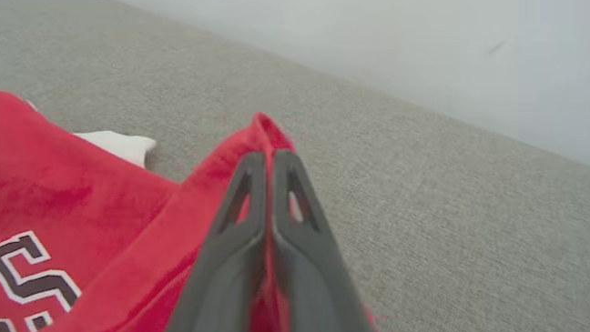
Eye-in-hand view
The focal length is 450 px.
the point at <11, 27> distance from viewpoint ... 36 cm.
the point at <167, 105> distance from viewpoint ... 30 cm.
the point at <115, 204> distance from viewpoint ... 20 cm.
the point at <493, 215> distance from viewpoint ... 27 cm.
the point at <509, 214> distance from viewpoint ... 27 cm.
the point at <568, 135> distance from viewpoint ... 44 cm.
